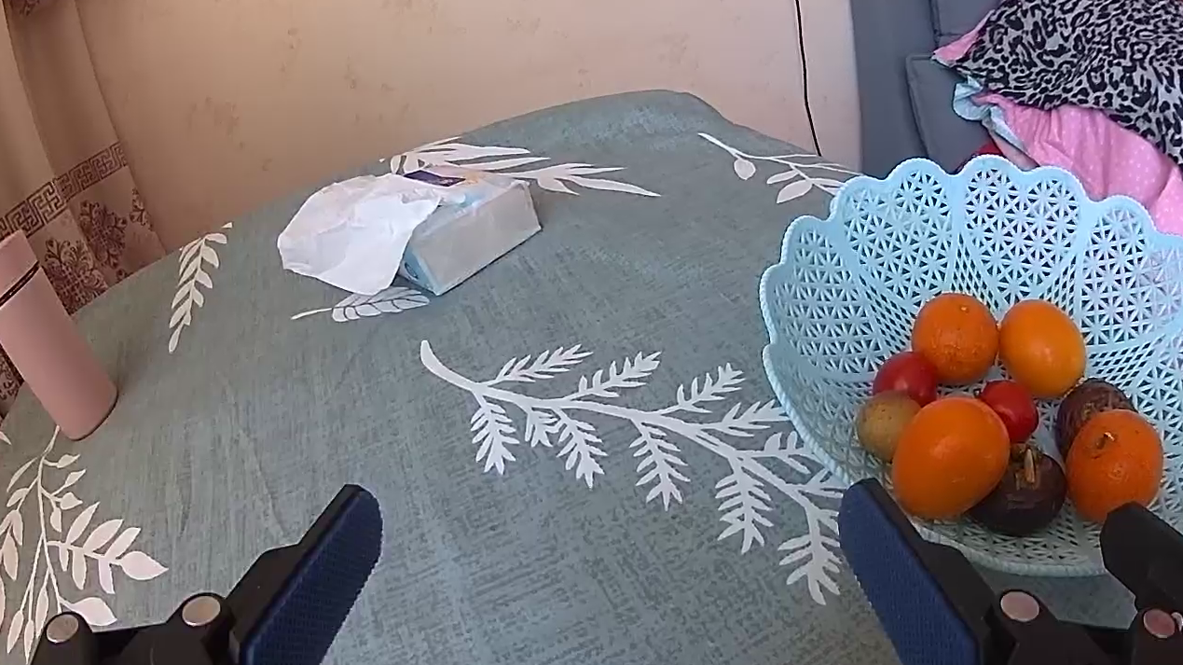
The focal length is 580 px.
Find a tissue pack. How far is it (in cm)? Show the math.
Pixel: (493, 214)
Opposite edges: (467, 277), (475, 174)
Span in the image = √((475 - 467)² + (277 - 174)²) = 103 px
Physical span ≈ 6.7 cm
Distance = focal length · physical span / span in the image = 580 · 6.7 / 103 = 37.7 cm
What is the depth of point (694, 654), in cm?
15.9
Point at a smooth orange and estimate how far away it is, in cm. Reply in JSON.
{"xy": [954, 447], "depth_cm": 14.4}
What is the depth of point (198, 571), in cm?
20.3
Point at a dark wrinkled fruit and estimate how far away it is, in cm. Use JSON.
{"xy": [1026, 497], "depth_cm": 14.3}
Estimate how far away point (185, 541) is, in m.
0.22
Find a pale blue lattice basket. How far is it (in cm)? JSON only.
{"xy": [996, 231], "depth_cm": 24.3}
